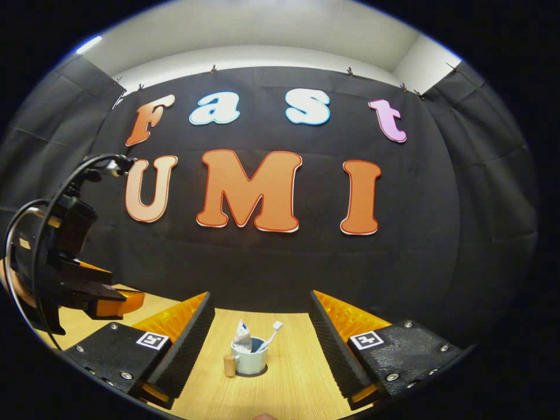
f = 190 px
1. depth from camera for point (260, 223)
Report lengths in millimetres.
about 619 mm
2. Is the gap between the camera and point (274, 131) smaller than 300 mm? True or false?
false
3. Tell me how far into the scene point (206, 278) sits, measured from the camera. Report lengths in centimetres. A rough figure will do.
about 62 cm
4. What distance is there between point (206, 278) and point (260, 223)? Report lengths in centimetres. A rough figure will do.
about 32 cm
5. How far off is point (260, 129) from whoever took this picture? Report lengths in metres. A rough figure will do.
about 0.64 m
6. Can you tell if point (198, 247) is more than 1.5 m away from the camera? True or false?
false
